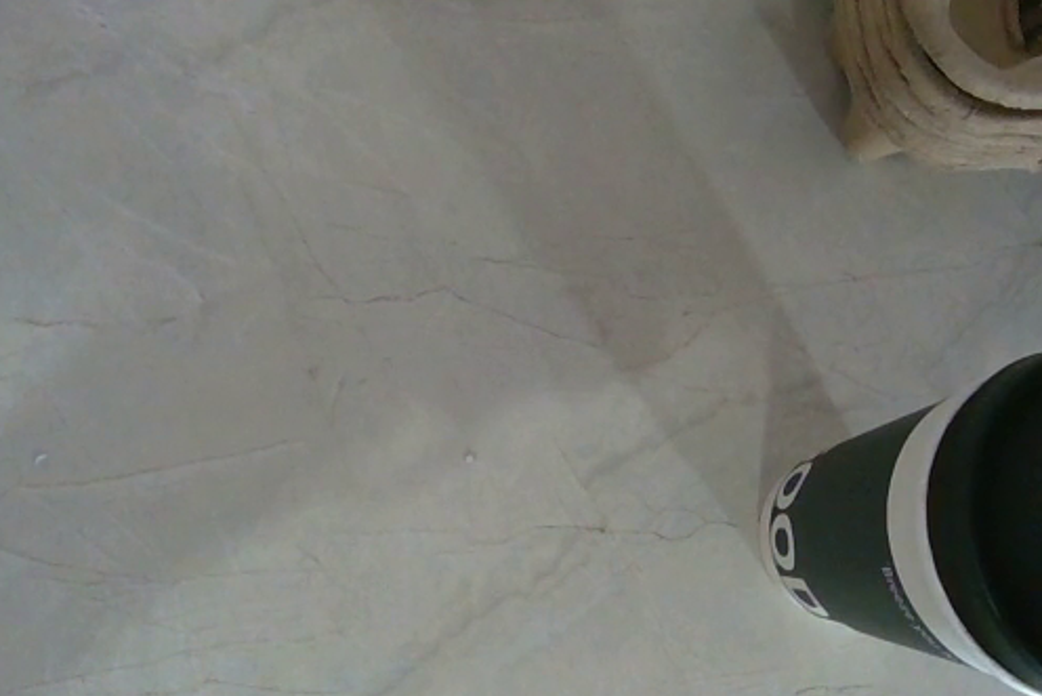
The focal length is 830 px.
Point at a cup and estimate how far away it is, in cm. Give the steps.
Pixel: (1015, 528)
Endpoints: (987, 379), (987, 673)
Span in pixels = 673 − 379 = 294 px
Real span ≈ 7.3 cm
Depth = focal length × real span ÷ span in pixels = 830 × 7.3 ÷ 294 = 20.6 cm
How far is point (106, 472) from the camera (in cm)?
26.4
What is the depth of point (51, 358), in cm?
26.5
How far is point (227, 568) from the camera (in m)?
0.268
